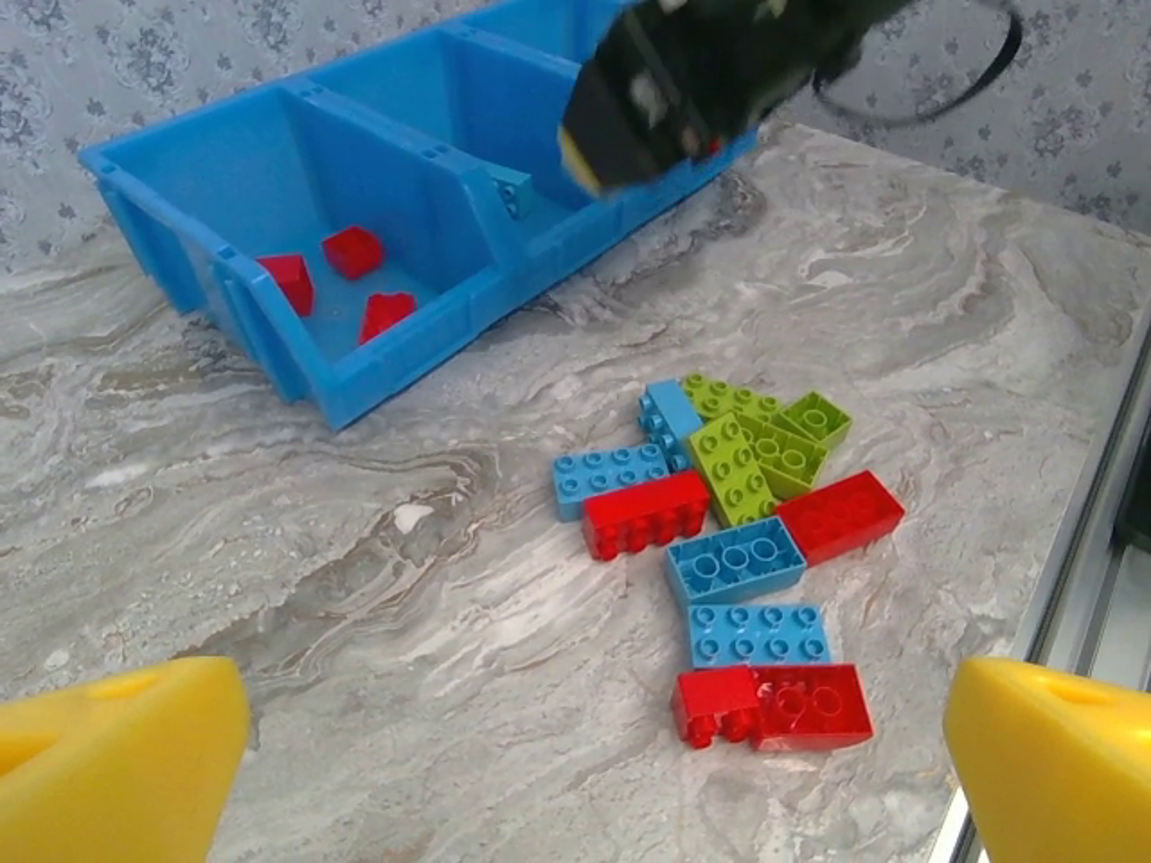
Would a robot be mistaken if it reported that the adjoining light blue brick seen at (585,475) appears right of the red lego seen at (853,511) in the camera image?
Yes.
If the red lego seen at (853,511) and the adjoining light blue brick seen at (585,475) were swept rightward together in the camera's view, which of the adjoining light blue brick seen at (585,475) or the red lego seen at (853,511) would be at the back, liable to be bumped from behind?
The adjoining light blue brick.
